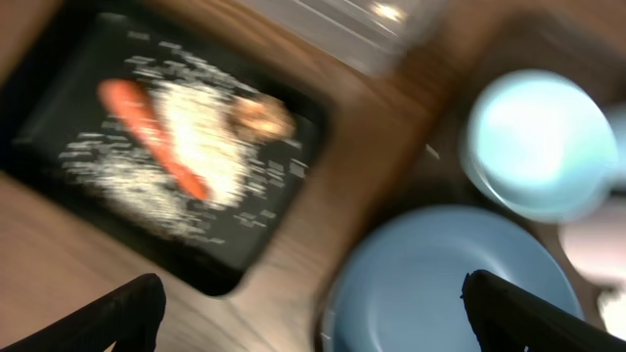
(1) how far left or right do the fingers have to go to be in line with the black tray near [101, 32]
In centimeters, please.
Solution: Left 21.2cm.
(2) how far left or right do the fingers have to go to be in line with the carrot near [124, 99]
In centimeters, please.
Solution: Left 17.0cm.
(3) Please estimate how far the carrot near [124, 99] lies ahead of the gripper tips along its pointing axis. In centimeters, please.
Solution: 21.1cm.
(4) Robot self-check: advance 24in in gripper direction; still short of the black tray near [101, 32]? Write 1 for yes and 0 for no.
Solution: 0
